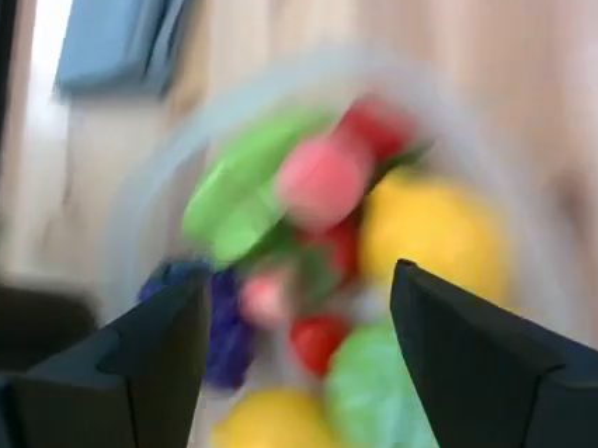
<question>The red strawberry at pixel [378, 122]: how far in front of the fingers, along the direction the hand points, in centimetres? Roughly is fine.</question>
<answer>7</answer>
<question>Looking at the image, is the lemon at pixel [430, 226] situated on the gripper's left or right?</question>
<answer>right</answer>
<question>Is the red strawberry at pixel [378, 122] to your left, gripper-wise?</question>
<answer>no</answer>
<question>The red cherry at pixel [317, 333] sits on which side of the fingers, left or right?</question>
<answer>right</answer>
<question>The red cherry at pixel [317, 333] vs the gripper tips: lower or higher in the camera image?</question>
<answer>lower</answer>
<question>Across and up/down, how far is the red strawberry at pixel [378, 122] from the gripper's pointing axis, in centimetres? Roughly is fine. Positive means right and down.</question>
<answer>[3, -3]</answer>
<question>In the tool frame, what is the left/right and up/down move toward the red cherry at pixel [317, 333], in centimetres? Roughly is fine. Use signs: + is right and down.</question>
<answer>[1, 5]</answer>
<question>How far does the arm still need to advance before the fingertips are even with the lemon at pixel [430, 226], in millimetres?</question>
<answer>36</answer>
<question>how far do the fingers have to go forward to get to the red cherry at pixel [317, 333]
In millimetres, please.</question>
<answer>51</answer>
